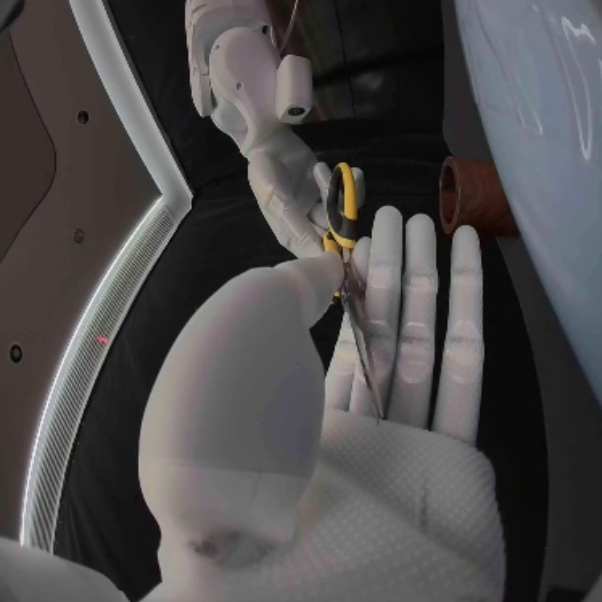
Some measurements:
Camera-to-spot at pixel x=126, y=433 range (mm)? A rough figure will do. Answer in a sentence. I'd say 686 mm.
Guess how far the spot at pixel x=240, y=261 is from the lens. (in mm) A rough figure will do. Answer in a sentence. It's about 967 mm away.
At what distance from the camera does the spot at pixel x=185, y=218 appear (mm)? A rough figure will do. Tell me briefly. About 1420 mm.
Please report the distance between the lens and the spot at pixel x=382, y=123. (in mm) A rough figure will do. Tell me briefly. Roughly 993 mm.
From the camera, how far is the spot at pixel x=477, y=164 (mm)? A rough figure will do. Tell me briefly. 189 mm.
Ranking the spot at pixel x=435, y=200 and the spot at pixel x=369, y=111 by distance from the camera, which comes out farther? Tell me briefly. The spot at pixel x=369, y=111, I'd say.
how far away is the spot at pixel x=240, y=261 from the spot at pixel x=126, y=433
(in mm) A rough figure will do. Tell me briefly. Just about 806 mm.
